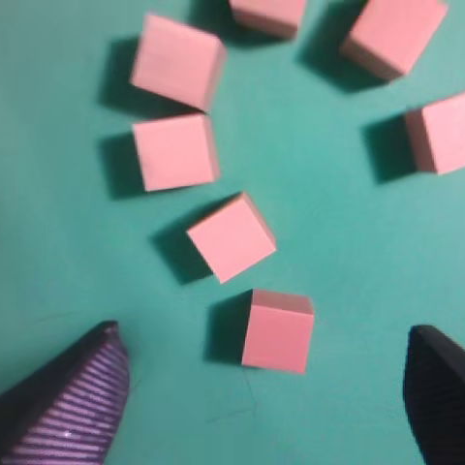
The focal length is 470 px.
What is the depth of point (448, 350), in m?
0.10
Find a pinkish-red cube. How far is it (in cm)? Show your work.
Position in the image: (280, 326)
Endpoints: (273, 369), (285, 294)
Size in pixels = √((285 − 273)² + (369 − 294)²) = 76 px
Actual size ≈ 3.6 cm
Distance from the camera = focal length × actual size / size in pixels = 470 × 3.6 / 76 = 22.3 cm
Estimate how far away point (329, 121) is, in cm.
23.0
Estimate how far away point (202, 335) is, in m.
0.25
